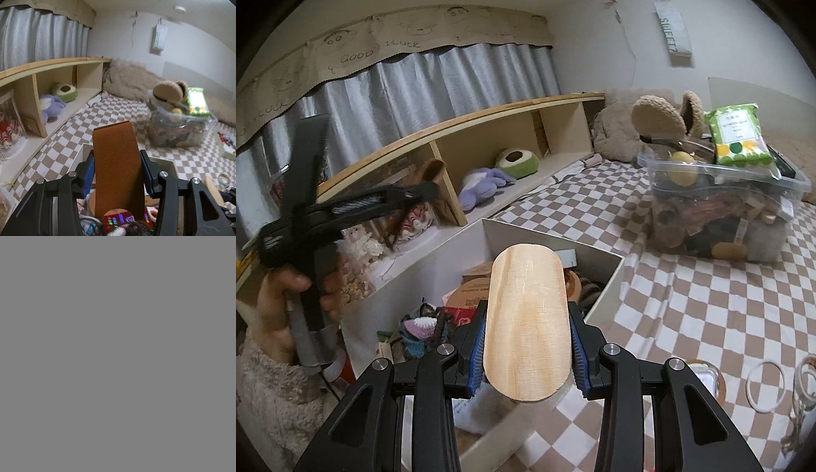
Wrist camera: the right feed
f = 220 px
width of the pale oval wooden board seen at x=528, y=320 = 1.5 inches
